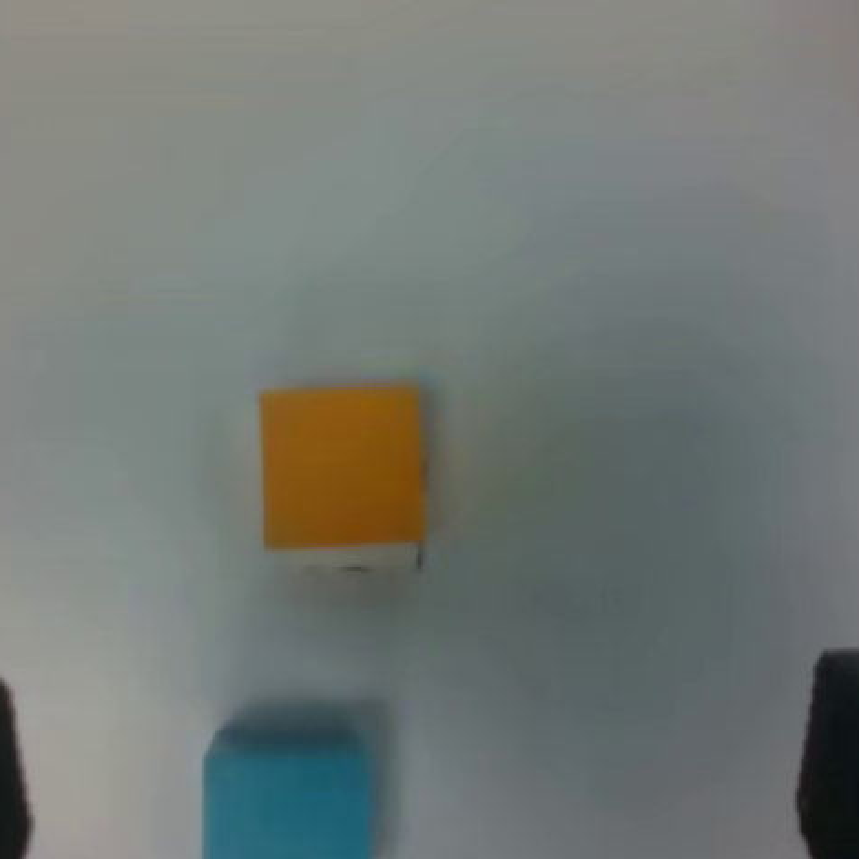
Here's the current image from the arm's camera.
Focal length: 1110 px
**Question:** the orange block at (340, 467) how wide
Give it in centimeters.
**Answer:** Approximately 4.1 cm.

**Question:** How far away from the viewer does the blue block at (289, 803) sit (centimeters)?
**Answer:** I'd estimate 26.8 cm.

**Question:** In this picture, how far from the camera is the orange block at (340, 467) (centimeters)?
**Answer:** 27.6 cm from the camera.

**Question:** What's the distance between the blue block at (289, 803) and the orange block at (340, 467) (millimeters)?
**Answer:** About 82 mm apart.

